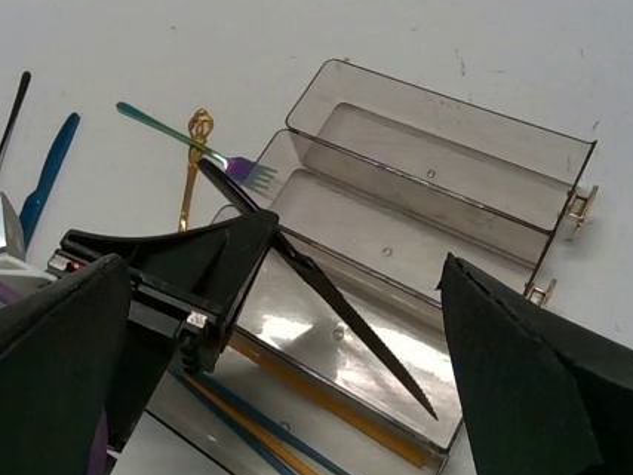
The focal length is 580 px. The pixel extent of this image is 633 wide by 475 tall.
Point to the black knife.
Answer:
(331, 303)

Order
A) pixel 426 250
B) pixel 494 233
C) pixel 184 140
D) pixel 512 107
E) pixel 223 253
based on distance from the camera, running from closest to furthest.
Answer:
pixel 223 253 → pixel 494 233 → pixel 426 250 → pixel 512 107 → pixel 184 140

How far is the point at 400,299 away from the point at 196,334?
0.668 feet

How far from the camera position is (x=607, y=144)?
47.4 centimetres

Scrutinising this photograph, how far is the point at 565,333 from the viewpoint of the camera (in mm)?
96

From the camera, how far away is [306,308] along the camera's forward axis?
1.526ft

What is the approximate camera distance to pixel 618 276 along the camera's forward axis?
0.43 meters

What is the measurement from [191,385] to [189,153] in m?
0.22

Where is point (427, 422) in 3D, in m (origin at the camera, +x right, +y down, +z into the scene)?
(0.078, 0.129, 0.413)

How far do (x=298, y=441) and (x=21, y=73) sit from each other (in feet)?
1.69

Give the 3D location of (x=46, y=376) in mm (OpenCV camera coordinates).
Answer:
(-48, 24, 103)

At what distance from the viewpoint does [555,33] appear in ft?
1.74

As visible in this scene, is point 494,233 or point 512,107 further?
point 512,107

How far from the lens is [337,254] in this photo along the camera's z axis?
40.7 cm

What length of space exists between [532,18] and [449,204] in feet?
0.78

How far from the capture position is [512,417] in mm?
101

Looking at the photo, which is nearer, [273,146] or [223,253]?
[223,253]

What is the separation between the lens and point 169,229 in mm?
521

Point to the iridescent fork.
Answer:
[237, 166]
